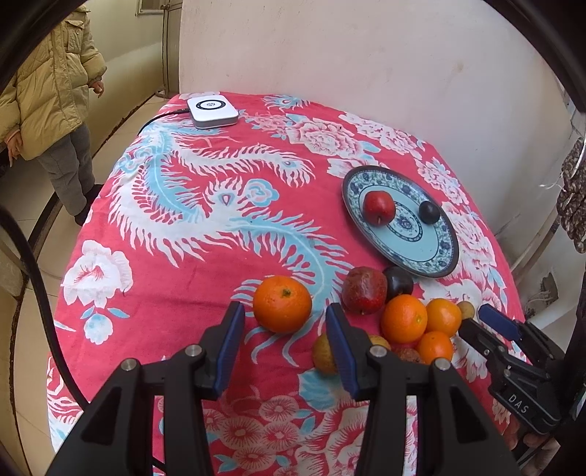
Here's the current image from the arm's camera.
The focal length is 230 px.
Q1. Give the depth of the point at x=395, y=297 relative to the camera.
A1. Estimated at 0.137 m.

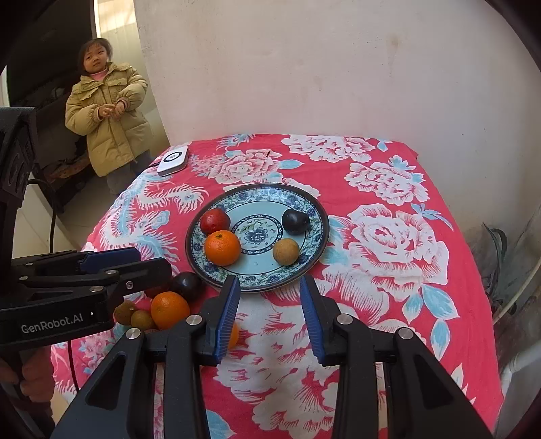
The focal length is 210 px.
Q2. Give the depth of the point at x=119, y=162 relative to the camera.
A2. Estimated at 0.697 m.

